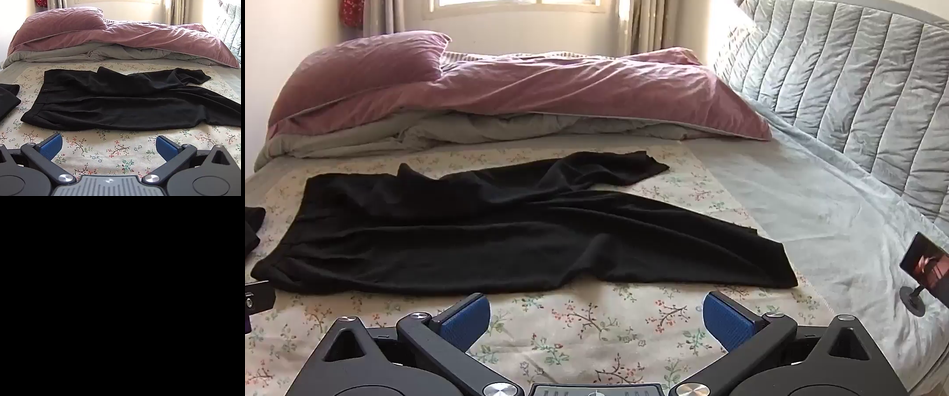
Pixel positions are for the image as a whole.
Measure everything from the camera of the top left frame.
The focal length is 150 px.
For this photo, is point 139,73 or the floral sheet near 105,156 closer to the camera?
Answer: floral sheet near 105,156
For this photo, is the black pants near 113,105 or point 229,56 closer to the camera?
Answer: black pants near 113,105
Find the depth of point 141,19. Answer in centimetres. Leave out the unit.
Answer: 236.1
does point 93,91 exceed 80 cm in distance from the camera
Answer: No.
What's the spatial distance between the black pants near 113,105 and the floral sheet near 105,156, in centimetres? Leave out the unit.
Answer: 19.5
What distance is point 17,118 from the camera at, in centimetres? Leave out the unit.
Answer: 42.0
